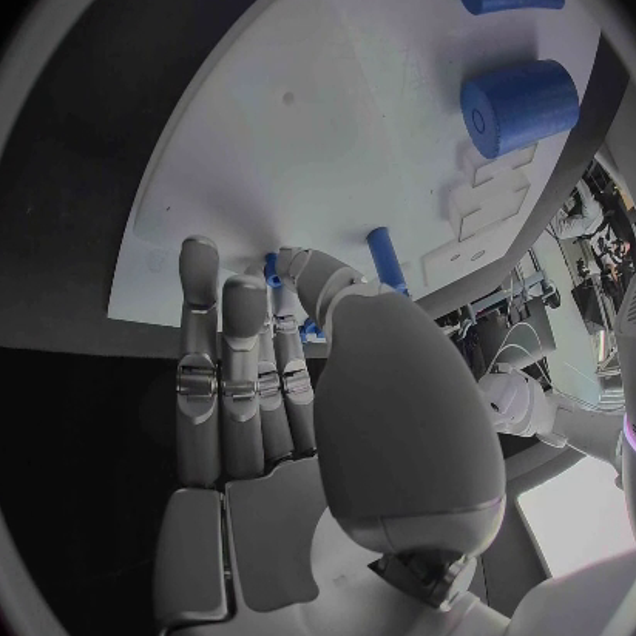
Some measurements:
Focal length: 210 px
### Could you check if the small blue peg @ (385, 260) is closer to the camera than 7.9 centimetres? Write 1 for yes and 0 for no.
0

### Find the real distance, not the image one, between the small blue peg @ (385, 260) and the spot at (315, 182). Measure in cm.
5.8 centimetres

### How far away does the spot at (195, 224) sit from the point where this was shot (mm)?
88 millimetres

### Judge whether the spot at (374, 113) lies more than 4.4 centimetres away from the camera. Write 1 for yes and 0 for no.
1

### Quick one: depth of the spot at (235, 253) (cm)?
11.4 centimetres

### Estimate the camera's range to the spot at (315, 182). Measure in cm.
9.7 centimetres

